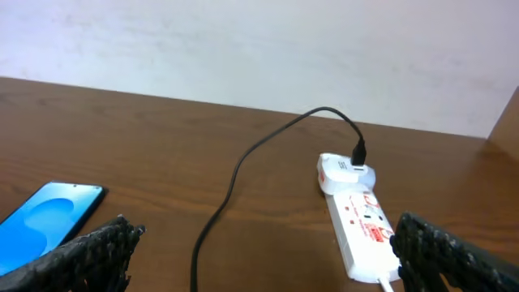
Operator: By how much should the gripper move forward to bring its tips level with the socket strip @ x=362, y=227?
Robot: 6.6 inches.
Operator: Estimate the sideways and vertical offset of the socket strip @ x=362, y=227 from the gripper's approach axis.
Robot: Right by 4.8 inches, down by 5.7 inches.
